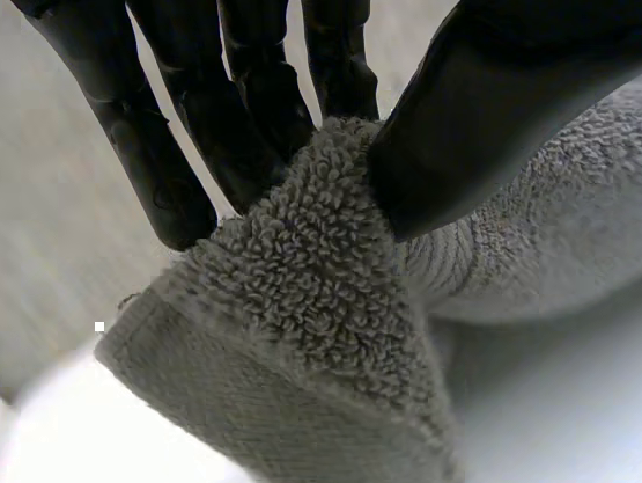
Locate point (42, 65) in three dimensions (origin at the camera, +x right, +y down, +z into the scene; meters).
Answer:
(-0.348, -0.220, 0.561)

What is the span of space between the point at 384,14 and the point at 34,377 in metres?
0.780

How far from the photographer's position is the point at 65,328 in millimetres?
636

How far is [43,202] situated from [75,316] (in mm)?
167

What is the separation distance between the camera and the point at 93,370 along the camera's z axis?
0.572 m

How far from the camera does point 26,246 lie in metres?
0.593

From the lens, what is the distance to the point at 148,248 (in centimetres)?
66.6

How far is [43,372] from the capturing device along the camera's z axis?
62.4 cm

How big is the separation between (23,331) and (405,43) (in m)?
0.752

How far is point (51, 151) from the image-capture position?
0.584 meters

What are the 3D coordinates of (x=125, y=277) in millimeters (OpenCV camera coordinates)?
(-286, 53, 660)

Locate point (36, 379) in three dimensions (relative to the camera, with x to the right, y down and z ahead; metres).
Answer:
(-0.392, 0.190, 0.617)

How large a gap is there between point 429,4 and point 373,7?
12.3cm

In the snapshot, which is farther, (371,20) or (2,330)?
(371,20)

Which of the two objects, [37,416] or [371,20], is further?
[371,20]

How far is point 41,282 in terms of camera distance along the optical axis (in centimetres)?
61.0

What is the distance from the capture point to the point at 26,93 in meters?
0.559

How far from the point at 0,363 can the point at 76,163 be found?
0.291 metres

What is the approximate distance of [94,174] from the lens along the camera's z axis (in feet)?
2.012

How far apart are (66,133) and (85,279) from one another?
201 millimetres
